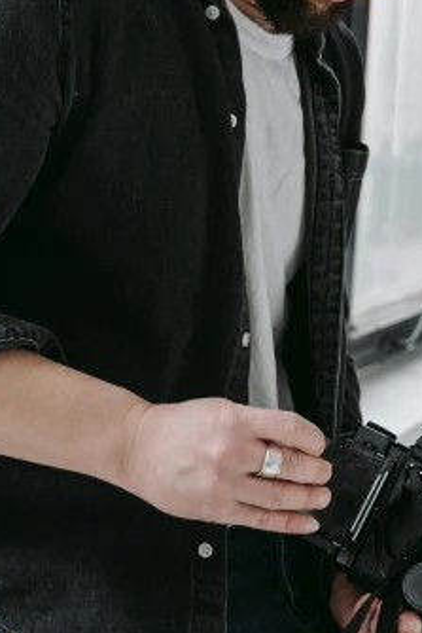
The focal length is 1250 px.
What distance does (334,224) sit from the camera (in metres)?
1.12

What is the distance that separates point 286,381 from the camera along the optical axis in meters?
1.17

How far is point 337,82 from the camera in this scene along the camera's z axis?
116 cm

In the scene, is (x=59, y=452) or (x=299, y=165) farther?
(x=299, y=165)

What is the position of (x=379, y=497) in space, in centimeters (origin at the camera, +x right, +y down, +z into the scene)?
(12, 13, 93)

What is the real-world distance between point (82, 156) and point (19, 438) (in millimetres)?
208

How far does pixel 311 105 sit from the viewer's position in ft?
3.69

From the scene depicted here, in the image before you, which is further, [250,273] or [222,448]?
[250,273]

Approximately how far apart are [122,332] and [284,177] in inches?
10.3

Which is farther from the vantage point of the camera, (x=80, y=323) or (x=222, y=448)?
(x=80, y=323)

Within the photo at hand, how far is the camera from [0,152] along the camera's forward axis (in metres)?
0.79

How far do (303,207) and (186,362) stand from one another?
24 centimetres

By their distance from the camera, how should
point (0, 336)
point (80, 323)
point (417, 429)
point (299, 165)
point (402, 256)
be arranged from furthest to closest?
point (402, 256) → point (417, 429) → point (299, 165) → point (80, 323) → point (0, 336)

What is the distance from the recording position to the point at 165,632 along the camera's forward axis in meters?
0.93

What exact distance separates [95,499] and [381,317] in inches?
36.7

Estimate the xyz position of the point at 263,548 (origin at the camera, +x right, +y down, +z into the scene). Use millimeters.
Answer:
(48, 201, 1134)

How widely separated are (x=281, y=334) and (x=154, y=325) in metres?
0.25

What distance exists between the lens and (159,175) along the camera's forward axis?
2.96 feet

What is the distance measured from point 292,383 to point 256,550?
0.15 meters

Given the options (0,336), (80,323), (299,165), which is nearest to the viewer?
(0,336)

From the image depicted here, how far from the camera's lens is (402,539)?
939 mm

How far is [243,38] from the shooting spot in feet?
3.41

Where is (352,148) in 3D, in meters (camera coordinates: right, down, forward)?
(0.14, -0.16, 1.19)
